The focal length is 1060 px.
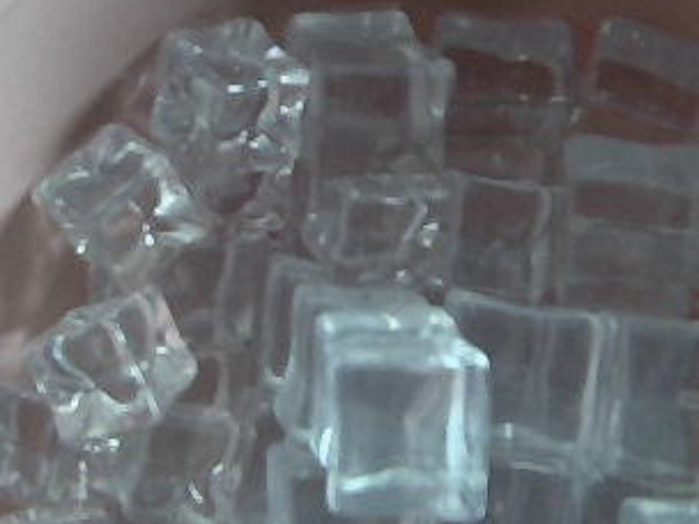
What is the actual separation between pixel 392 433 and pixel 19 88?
0.233 ft

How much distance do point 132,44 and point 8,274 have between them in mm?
43

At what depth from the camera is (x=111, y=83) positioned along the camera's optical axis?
0.531 ft

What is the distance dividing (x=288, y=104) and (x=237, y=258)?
0.026m

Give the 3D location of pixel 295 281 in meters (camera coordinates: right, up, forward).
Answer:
(-0.009, -0.003, 0.171)

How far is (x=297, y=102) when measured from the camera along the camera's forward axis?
0.169m

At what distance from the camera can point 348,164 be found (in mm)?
171

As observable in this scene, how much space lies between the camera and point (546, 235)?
17.3cm

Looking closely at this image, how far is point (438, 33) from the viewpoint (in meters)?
0.178

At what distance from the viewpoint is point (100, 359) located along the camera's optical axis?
0.555 feet

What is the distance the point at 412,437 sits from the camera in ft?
0.508

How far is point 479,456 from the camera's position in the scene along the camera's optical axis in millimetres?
160

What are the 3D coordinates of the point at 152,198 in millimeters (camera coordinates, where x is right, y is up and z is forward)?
(-31, 10, 169)

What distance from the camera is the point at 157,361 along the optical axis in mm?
171

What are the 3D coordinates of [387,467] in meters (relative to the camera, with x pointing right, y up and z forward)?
(0.005, -0.029, 0.155)

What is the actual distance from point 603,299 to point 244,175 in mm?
61

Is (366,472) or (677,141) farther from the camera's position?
(677,141)

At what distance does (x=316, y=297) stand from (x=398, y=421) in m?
0.025

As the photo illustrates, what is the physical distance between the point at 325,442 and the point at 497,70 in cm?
6.8
